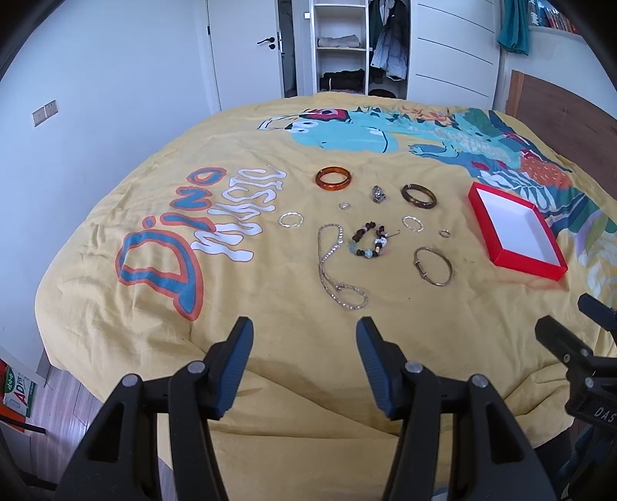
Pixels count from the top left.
As far as I can tell, the spot at pixel column 466, row 88 is 107 cm from the camera.
The vector from the spot at pixel column 457, row 326 to the spot at pixel column 192, row 241 has a length of 39 cm.
From where the picture was taken, the spot at pixel column 457, row 326 is about 24 cm away.
Along the camera's viewing axis, the spot at pixel column 192, row 241 is 34 cm out.
